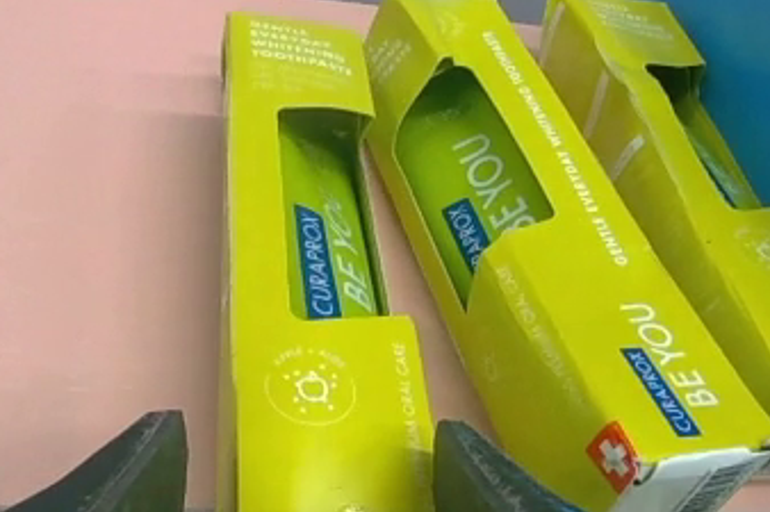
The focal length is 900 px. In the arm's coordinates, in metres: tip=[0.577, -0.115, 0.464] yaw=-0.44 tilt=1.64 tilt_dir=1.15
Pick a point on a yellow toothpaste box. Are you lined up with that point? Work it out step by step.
Yellow toothpaste box: pixel (598, 372)
Going straight down, the gripper lands at: (306, 437)
Offset right in the picture ≈ 0.055 m
Offset up in the picture ≈ 0.020 m
Picture right, in the arm's axes = (cos(yaw), sin(yaw)) = (cos(-0.44), sin(-0.44)) = (0.905, -0.426)
Picture up, in the arm's axes = (-sin(yaw), cos(yaw)) = (0.426, 0.905)
Move = offset right * picture right + offset up * picture up = 0.055 * (0.905, -0.426) + 0.020 * (0.426, 0.905) = (0.058, -0.005) m
Target = tip + move = (0.577, -0.115) + (0.058, -0.005) = (0.635, -0.120) m
Length of the move = sqrt(0.058^2 + (-0.005)^2) = 0.058 m
Lined up (within 0.02 m)? 0.058 >= 0.02, so no
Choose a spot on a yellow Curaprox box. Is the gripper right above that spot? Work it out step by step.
Yellow Curaprox box: pixel (759, 269)
Going straight down, the gripper lands at: (306, 437)
Offset right in the picture ≈ 0.103 m
Offset up in the picture ≈ 0.058 m
Picture right, in the arm's axes = (cos(yaw), sin(yaw)) = (cos(-0.44), sin(-0.44)) = (0.905, -0.426)
Picture up, in the arm's axes = (-sin(yaw), cos(yaw)) = (0.426, 0.905)
Move = offset right * picture right + offset up * picture up = 0.103 * (0.905, -0.426) + 0.058 * (0.426, 0.905) = (0.118, 0.009) m
Target = tip + move = (0.577, -0.115) + (0.118, 0.009) = (0.695, -0.106) m
Length of the move = sqrt(0.118^2 + 0.009^2) = 0.118 m
Lined up (within 0.02 m)? 0.118 >= 0.02, so no
